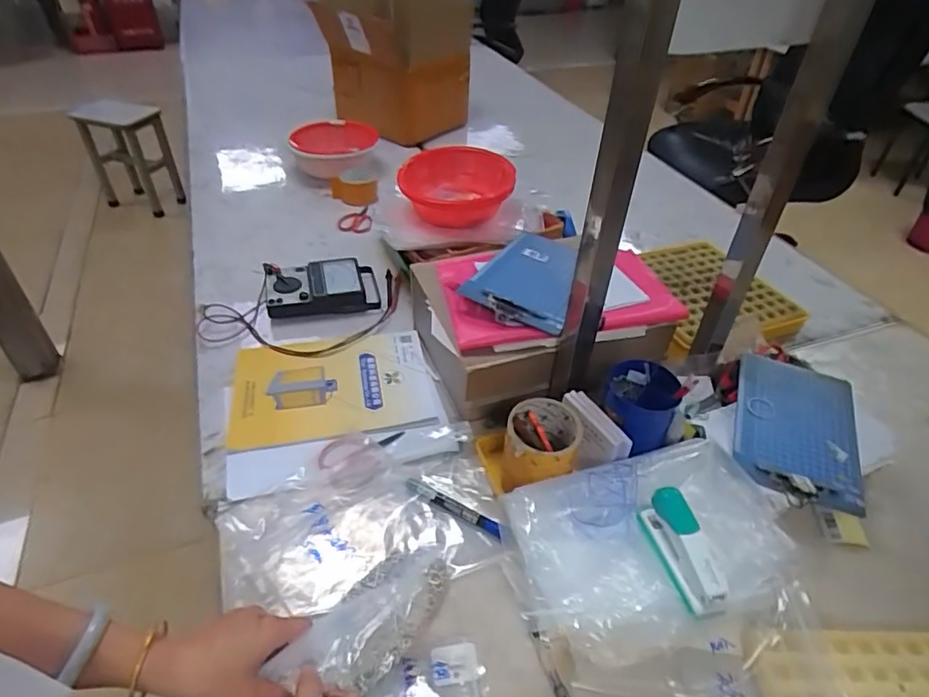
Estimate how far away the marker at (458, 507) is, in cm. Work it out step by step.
Opposite edges: (406, 482), (501, 534)
Actual span parallel to the image plane ≈ 13.0 cm
Apparent span = √((501 - 406)² + (534 - 482)²) = 108 px
Focal length ≈ 560 px
Depth = focal length · actual span / apparent span = 560 · 13.0 / 108 = 67.4 cm
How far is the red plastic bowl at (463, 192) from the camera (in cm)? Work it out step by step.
Opposite edges: (396, 183), (515, 183)
Actual span parallel to the image plane ≈ 22.0 cm
Apparent span = 515 - 396 = 119 px
Depth = focal length · actual span / apparent span = 560 · 22.0 / 119 = 103.5 cm
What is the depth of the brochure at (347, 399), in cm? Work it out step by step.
Opposite edges: (228, 412), (434, 384)
Actual span parallel to the image plane ≈ 31.3 cm
Apparent span = √((434 - 228)² + (412 - 384)²) = 208 px
Depth = focal length · actual span / apparent span = 560 · 31.3 / 208 = 84.3 cm
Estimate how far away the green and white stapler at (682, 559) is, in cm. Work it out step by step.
Opposite edges: (654, 491), (721, 611)
Actual span parallel to the image plane ≈ 14.1 cm
Apparent span = √((721 - 654)² + (611 - 491)²) = 137 px
Depth = focal length · actual span / apparent span = 560 · 14.1 / 137 = 57.6 cm
